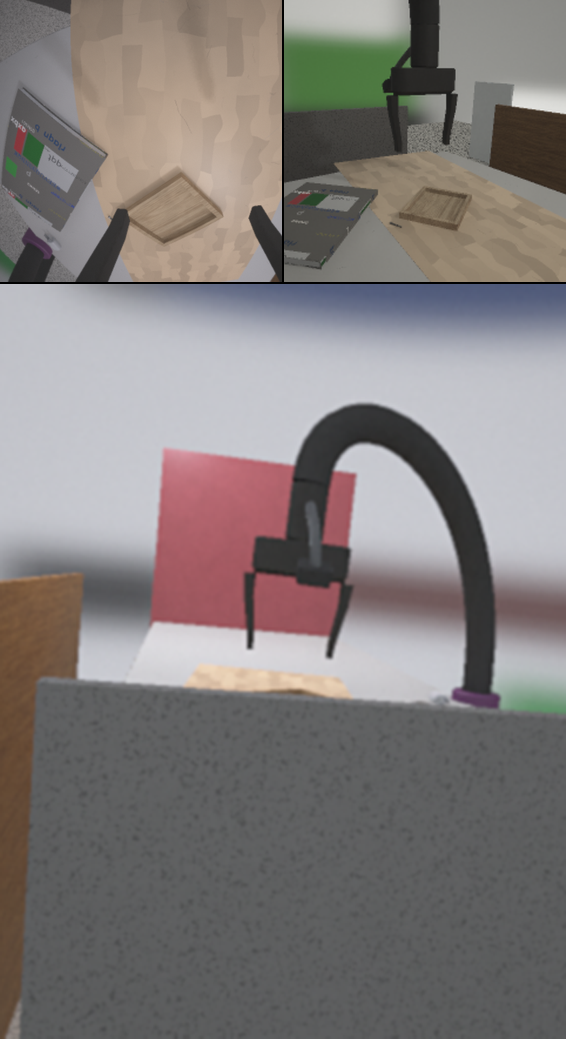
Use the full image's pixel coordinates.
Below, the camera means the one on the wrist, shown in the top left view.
The estimated depth of the charger seen at (53,242) from the camera is 13.5 inches.
The estimated depth of the tray seen at (173,211) from the camera is 10.1 inches.
The estimated depth of point (193,20) from the camera is 6.0 inches.
The estimated depth of point (26,138) from the camera is 9.2 inches.
The estimated depth of the book seen at (46,161) from the camera is 9.6 inches.
The estimated depth of point (267,170) from the camera is 8.2 inches.
Between point (164,39) and point (93,233), the one more in the foreground is point (164,39).
